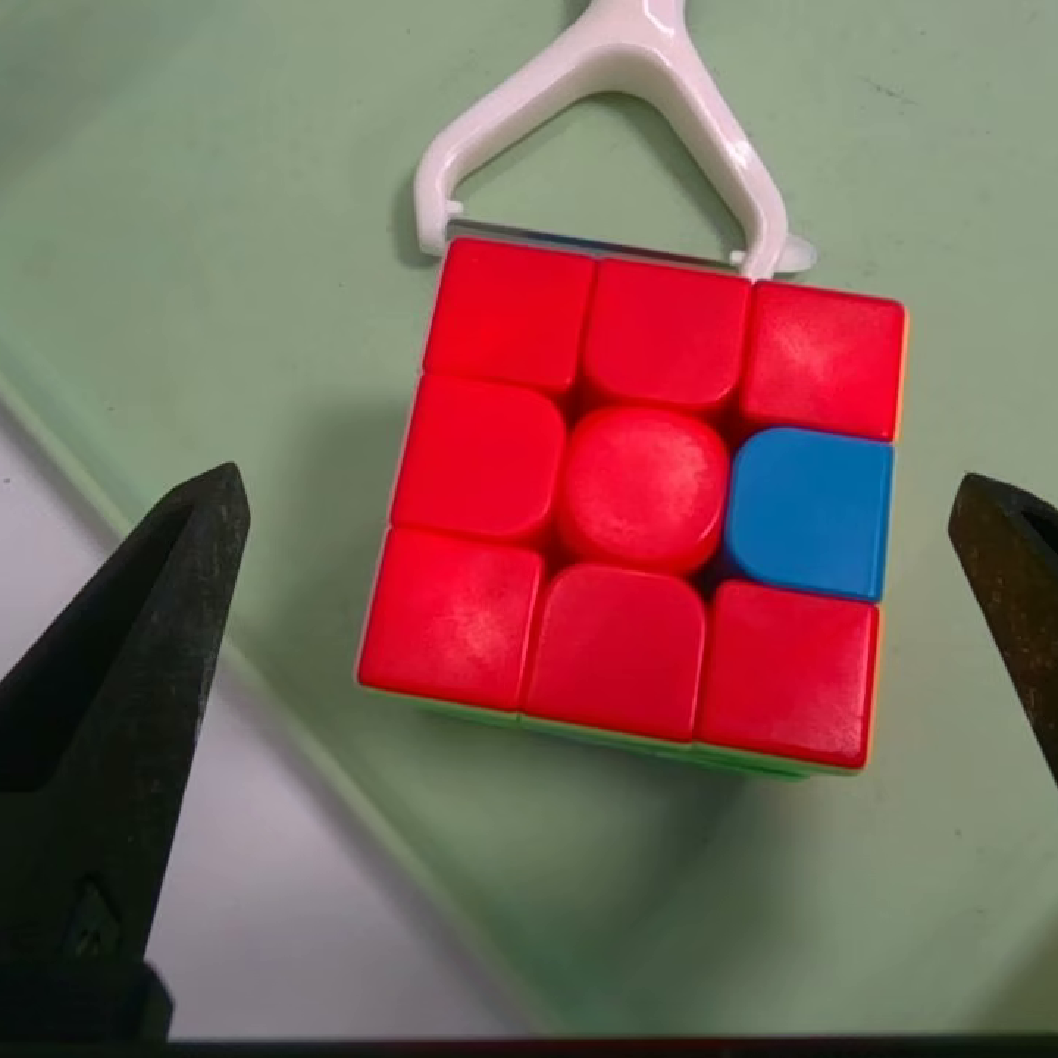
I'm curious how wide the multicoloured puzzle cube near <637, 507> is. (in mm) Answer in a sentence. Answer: Side to side, the width of the multicoloured puzzle cube near <637, 507> is about 54 mm.
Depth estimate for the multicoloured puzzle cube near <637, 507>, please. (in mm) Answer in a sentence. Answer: The estimated depth of the multicoloured puzzle cube near <637, 507> from the camera is 104 mm.
